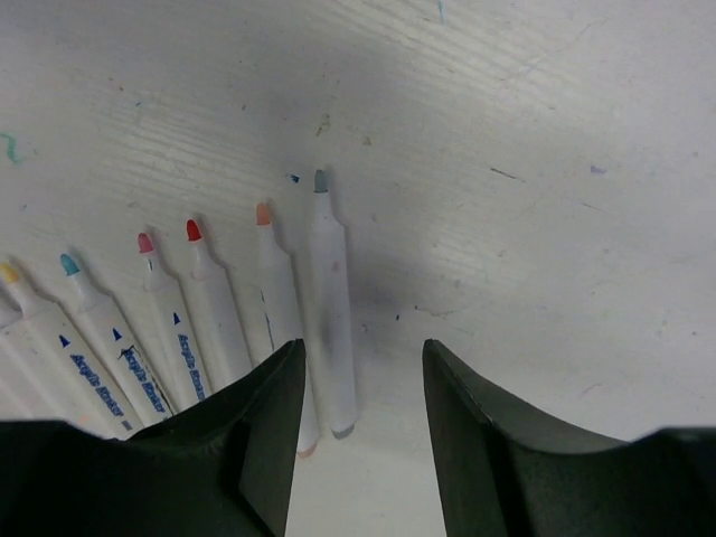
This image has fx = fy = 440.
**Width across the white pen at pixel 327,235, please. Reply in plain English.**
The white pen at pixel 327,235 is approximately 0.013 m in width.

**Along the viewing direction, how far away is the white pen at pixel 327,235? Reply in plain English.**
The estimated depth of the white pen at pixel 327,235 from the camera is 0.159 m.

